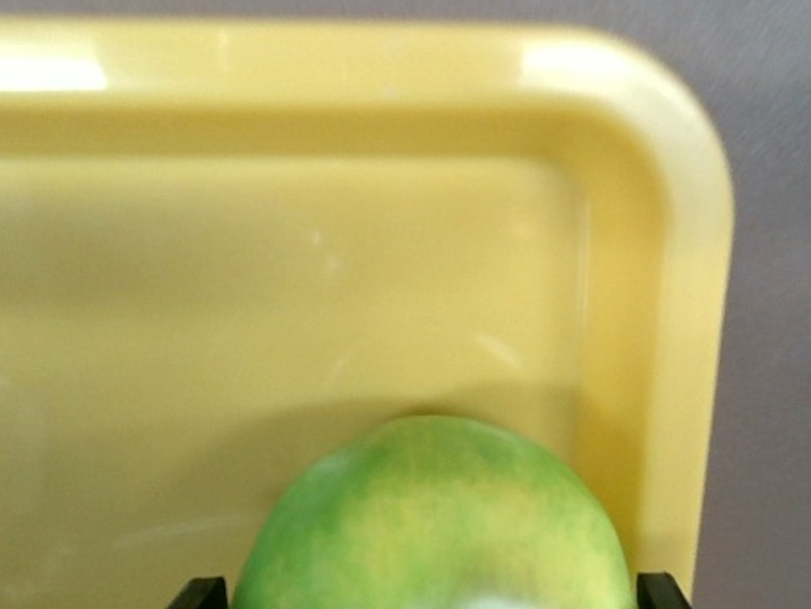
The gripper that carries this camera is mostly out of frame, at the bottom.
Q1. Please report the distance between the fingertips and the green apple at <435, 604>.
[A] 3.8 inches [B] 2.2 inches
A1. B

